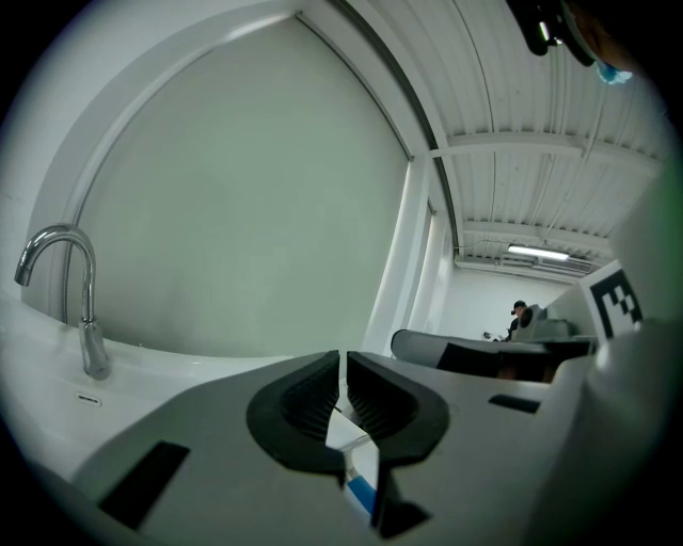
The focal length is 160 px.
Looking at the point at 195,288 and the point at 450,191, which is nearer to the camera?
the point at 195,288

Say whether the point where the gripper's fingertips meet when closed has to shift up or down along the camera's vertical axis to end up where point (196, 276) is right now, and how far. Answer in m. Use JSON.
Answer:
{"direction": "up", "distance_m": 0.042}

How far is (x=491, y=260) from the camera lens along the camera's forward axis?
339.0cm

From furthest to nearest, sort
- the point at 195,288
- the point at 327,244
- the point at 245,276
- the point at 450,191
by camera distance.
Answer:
1. the point at 450,191
2. the point at 327,244
3. the point at 245,276
4. the point at 195,288

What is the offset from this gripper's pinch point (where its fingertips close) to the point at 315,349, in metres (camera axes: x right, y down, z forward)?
(-0.161, 0.389, 0.768)

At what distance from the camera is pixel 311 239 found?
0.749 metres

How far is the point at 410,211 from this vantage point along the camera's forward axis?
51.96 inches

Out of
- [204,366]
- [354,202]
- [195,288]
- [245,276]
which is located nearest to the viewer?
[204,366]

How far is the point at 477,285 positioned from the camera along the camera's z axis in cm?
341.2

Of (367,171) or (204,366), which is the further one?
(367,171)

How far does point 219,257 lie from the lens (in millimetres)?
475

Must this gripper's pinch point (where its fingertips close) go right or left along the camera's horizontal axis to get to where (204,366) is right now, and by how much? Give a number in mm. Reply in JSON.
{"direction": "left", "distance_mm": 350}

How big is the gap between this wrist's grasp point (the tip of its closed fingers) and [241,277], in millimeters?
577

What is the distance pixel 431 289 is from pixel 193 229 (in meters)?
2.377

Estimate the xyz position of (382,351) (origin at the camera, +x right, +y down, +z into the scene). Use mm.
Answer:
(313, 602, 1147)

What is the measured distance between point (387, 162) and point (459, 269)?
12.761ft

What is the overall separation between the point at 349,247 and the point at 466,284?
4155mm

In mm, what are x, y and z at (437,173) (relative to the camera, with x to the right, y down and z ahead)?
(1156, -1218, 1607)

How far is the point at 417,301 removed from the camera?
6.803 feet

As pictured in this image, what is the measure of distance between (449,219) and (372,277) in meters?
2.415

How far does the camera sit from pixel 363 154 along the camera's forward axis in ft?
3.016

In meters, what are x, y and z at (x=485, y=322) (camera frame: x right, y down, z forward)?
(3.514, 1.215, 3.099)

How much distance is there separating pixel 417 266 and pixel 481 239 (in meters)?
2.326

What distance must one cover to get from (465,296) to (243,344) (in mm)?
4637

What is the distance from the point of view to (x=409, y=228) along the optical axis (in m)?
1.290

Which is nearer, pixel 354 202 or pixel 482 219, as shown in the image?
pixel 354 202

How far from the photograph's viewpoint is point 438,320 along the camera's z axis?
9.726ft
